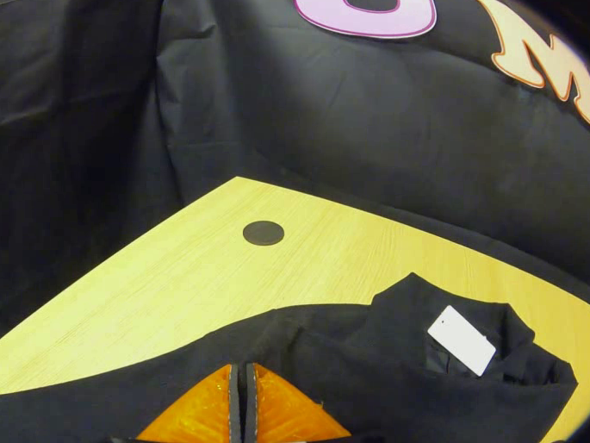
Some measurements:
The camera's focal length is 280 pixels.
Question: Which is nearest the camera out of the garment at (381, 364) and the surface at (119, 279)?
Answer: The garment at (381, 364) is closer to the camera.

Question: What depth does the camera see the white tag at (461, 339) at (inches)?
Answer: Roughly 8.9 in from the viewpoint.

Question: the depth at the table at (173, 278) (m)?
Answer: I'd estimate 0.248 m.

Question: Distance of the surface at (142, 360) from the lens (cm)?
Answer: Somewhere near 16.6 cm.

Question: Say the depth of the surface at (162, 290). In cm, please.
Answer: Estimated at 23.3 cm.

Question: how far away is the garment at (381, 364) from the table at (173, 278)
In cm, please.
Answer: It's about 20.6 cm.

